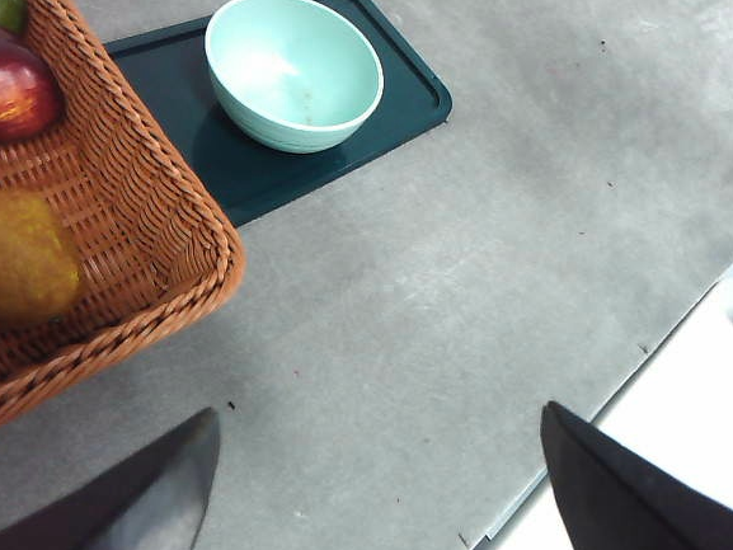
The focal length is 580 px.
The golden fruit at 17,259 and the surface at 647,282: how much farther off is the second one? Give it in millimeters. By about 206mm.
I want the depth gap: how far behind the surface at 443,460 is the surface at 357,235? Give it in millimeters. Depth difference is 57mm.
distance from the surface at 551,234 to the golden fruit at 17,259? Give it in millimeters. Straight line: 378mm.
camera to the surface at 196,221 distance pls
Give it in millimeters. 318mm from the camera.
Give me the depth of the surface at 551,234. Give it in millimeters. Its depth is about 479mm.
please estimate depth for the surface at 111,384
Give it in millimeters. Around 323mm.
Depth to the surface at 17,447, please. Give it in millimeters. It's 296mm away.
